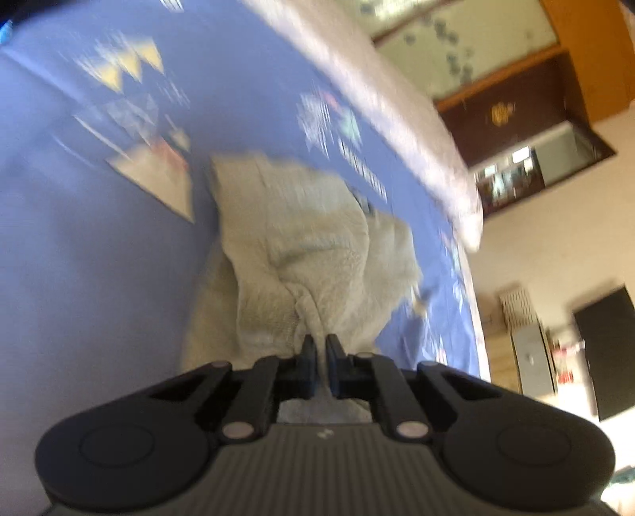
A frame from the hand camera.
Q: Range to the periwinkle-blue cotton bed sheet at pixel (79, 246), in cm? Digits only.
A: 14.9
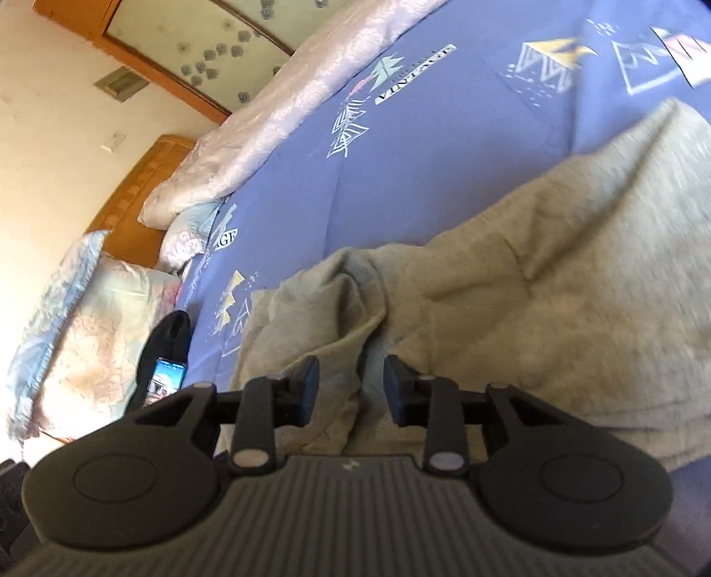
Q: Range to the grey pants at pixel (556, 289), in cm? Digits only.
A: 13.5
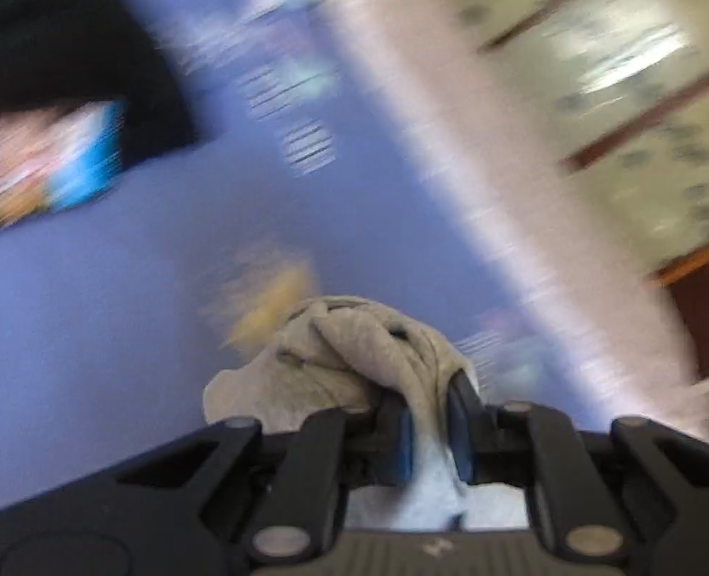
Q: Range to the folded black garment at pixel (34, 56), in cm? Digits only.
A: 30.1
